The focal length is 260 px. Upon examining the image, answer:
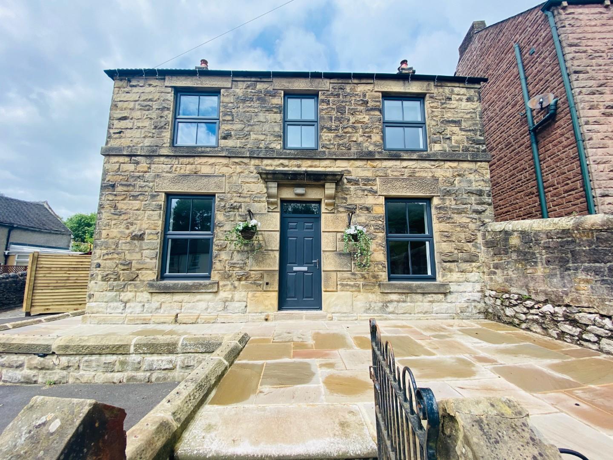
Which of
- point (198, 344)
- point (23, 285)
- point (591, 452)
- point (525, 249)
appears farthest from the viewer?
point (23, 285)

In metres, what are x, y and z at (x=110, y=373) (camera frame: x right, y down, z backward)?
(-2.72, 2.00, -3.58)

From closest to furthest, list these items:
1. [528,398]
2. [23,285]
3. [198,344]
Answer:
[528,398] < [198,344] < [23,285]

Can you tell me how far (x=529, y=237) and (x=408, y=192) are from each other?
222 cm

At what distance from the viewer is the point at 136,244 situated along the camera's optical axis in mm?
5297

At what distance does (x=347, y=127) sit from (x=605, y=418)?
554 cm

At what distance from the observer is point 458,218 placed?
5562 millimetres

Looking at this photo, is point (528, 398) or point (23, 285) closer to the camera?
point (528, 398)

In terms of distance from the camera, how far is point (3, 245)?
55.8ft

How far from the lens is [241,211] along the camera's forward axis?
5457 millimetres

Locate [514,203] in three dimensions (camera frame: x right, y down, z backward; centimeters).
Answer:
(584, -73, -721)

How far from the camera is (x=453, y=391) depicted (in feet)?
7.42

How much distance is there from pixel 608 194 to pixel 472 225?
8.05ft

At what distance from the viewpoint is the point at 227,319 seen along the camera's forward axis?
5.04m

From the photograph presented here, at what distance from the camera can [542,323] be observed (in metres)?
4.09

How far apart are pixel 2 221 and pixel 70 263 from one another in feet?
57.1

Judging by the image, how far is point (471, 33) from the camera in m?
9.03

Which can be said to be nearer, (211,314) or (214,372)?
(214,372)

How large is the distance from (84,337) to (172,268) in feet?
6.59

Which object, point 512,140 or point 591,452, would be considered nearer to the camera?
point 591,452

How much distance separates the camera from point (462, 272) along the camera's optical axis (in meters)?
5.40

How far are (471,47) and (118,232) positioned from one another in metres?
12.3

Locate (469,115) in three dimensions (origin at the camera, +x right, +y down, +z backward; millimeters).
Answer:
(3746, -2640, -5918)
